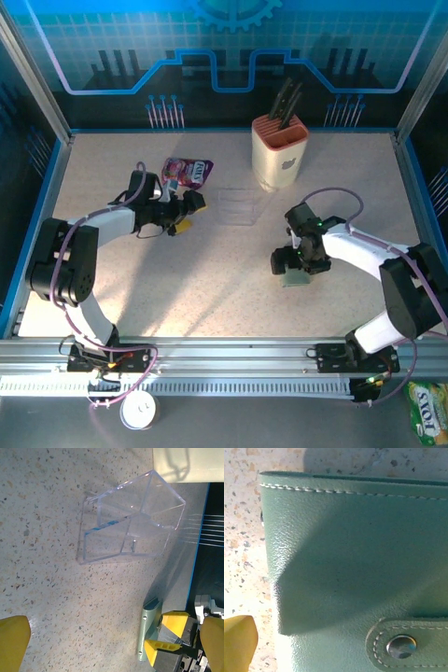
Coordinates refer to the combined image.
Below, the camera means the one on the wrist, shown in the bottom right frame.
Input: For the fingers to point straight at the card holder at [379, 572], how much horizontal and vertical travel is needed?
1) right by 0.3 cm, then up by 2.8 cm
2) right by 0.3 cm, then down by 2.8 cm
Output: 1
